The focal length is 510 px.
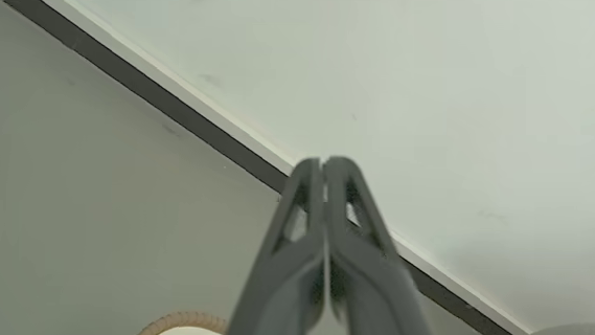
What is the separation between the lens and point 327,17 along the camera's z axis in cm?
66.0

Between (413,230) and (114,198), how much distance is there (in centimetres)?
48.6

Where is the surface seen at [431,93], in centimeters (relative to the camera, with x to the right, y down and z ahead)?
(18.9, -10.4, 70.6)

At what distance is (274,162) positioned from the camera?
2.661ft

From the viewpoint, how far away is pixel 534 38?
0.63 m

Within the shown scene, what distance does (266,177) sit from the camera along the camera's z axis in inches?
33.12

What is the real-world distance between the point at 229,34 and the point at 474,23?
1.070ft

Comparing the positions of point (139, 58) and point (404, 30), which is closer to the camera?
point (404, 30)

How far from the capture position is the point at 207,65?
2.407 feet

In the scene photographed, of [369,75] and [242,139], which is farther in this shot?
[242,139]

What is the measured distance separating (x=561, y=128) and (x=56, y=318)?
26.62 inches

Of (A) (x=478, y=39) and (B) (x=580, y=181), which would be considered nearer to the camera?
(A) (x=478, y=39)

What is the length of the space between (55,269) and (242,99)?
34.2 centimetres

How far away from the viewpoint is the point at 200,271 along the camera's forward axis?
0.68 m

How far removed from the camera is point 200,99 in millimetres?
764

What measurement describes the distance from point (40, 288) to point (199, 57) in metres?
0.36

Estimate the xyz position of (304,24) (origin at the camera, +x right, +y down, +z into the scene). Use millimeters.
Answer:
(10, -191, 671)

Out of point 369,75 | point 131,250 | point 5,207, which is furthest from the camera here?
point 369,75

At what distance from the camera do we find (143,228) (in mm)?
659

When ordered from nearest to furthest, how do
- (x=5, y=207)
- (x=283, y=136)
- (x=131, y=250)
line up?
(x=5, y=207)
(x=131, y=250)
(x=283, y=136)

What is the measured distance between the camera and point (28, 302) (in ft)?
1.72

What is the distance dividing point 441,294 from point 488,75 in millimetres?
450

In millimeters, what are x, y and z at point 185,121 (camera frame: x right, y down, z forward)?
(-173, -71, 795)
